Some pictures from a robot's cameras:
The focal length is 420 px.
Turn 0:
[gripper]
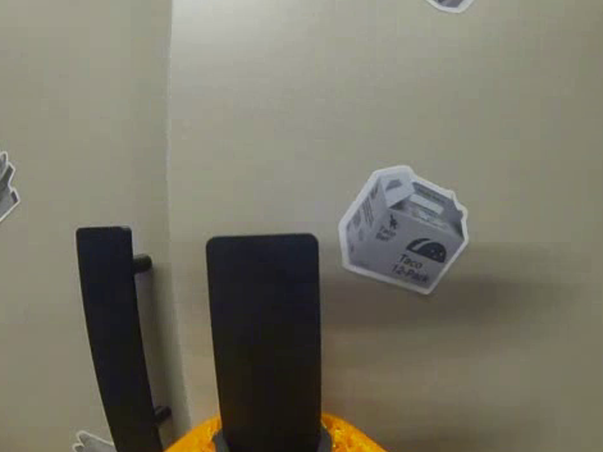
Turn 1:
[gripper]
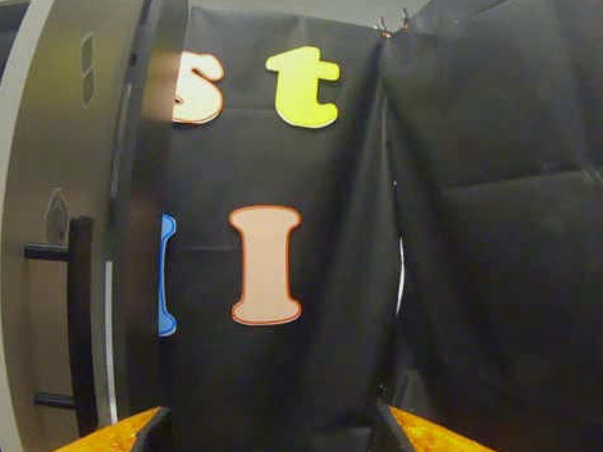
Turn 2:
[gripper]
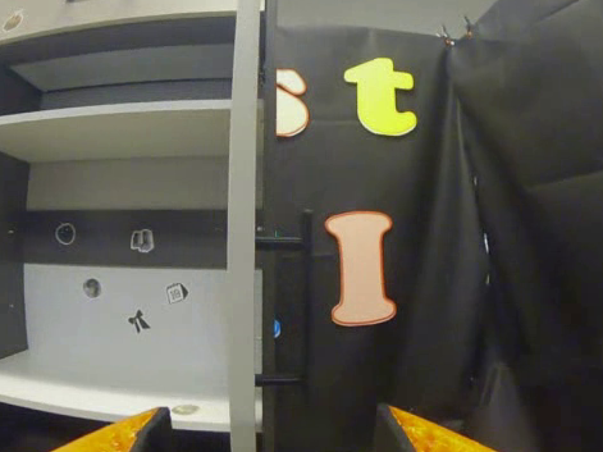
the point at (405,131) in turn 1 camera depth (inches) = 35.3
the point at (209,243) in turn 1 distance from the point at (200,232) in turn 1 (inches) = 1.3
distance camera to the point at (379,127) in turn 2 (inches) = 39.1
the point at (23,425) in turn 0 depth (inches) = 9.3
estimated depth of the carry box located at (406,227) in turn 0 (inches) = 5.9
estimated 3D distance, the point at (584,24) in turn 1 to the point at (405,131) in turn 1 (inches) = 20.8
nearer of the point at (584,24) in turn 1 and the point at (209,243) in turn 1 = point at (584,24) in turn 1
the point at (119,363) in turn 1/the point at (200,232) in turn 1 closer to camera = point at (119,363) in turn 1
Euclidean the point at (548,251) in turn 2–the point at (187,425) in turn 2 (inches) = 27.2
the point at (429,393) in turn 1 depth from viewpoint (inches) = 31.2
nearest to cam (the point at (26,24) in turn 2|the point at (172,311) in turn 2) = point at (26,24) in turn 2
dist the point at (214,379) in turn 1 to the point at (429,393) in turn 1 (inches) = 18.6
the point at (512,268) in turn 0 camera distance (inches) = 5.8
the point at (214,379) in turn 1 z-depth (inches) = 32.6
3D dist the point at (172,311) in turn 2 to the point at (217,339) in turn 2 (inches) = 4.0
